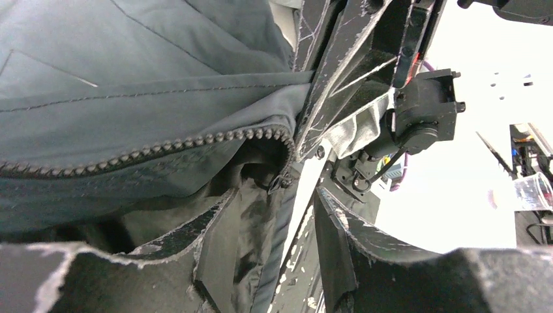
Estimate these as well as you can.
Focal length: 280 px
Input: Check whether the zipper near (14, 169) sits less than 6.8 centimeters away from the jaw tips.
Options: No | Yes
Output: No
